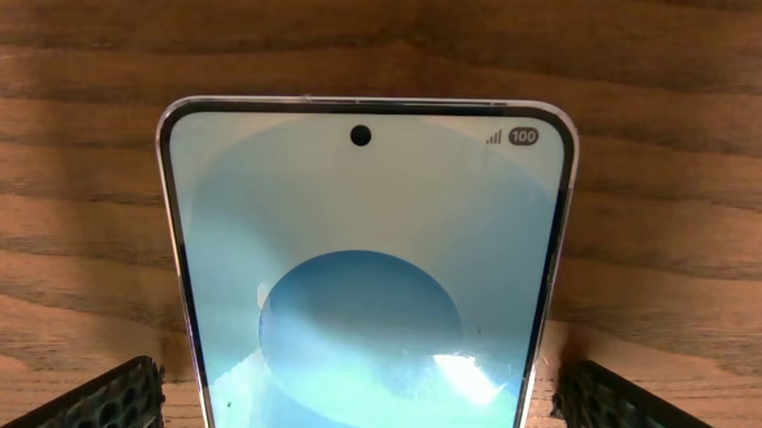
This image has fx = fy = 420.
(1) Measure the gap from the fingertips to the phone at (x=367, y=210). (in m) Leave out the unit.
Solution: 0.044
